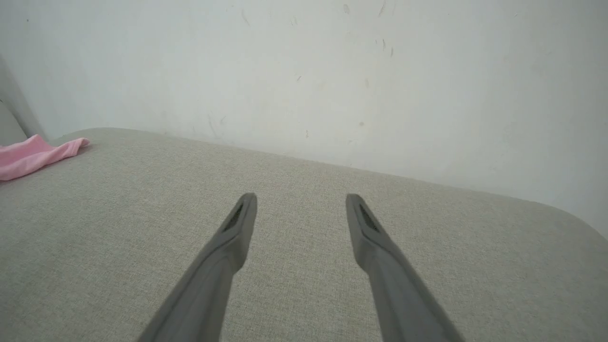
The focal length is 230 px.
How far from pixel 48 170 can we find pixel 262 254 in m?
0.40

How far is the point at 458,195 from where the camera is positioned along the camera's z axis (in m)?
0.39

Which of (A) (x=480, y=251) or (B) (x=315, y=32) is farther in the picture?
(B) (x=315, y=32)

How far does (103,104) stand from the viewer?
0.69 meters

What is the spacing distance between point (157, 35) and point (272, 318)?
62.6 centimetres

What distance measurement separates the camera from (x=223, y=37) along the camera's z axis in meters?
0.50

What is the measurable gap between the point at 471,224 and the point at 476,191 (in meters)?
0.12

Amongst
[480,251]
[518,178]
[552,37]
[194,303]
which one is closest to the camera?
[194,303]

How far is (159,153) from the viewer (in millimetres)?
431

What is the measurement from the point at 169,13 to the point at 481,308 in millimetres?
717

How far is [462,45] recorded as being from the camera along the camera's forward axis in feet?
1.33

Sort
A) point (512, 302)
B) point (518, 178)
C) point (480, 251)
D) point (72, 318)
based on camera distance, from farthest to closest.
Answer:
point (518, 178)
point (480, 251)
point (512, 302)
point (72, 318)

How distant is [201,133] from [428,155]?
0.59m

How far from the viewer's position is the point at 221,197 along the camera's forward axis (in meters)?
0.33

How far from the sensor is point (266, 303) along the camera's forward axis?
8.38 inches

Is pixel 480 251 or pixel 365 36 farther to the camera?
pixel 365 36

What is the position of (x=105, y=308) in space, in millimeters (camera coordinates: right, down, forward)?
(-174, 124, 201)

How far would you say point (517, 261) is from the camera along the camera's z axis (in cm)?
27.6

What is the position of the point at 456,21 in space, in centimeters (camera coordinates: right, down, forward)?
(26.6, -25.5, 38.8)

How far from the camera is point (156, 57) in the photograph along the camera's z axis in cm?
55.9

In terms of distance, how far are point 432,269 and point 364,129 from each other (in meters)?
0.35

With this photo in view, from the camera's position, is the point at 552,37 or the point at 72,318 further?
the point at 552,37

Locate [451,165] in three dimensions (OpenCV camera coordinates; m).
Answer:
(0.348, -0.012, 0.537)
